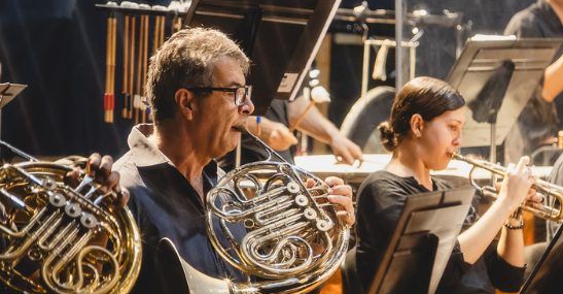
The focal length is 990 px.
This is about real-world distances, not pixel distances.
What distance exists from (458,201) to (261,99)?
59.4 inches

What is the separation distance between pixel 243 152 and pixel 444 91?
1.39 m

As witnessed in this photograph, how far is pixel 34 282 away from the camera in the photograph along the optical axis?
91.2 inches

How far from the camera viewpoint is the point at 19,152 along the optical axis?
2.52 m

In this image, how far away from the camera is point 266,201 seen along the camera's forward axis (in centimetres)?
278

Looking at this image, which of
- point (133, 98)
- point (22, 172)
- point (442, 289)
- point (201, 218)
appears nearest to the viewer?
point (22, 172)

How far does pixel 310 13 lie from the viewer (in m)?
3.90

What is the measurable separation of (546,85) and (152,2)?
2.80 metres

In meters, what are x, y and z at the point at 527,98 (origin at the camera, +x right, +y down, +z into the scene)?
(1.32, -0.26, 5.22)

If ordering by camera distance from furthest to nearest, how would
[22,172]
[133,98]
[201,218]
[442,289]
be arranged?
1. [133,98]
2. [442,289]
3. [201,218]
4. [22,172]

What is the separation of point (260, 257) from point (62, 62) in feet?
14.0

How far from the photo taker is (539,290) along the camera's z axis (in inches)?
118

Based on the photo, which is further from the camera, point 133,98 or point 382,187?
point 133,98

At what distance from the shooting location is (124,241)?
2431 millimetres

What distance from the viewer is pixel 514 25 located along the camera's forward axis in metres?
6.04

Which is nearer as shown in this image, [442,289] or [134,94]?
[442,289]

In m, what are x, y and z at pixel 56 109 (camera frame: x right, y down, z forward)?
(-1.47, -0.24, 6.61)

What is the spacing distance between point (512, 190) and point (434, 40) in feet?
9.50

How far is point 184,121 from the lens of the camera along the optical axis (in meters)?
2.94

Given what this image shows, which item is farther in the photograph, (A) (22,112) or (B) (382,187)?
(A) (22,112)

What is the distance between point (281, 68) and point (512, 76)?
1595 mm

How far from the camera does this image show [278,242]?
2719 mm

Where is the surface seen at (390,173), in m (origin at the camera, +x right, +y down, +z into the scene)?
(0.39, 0.10, 3.51)
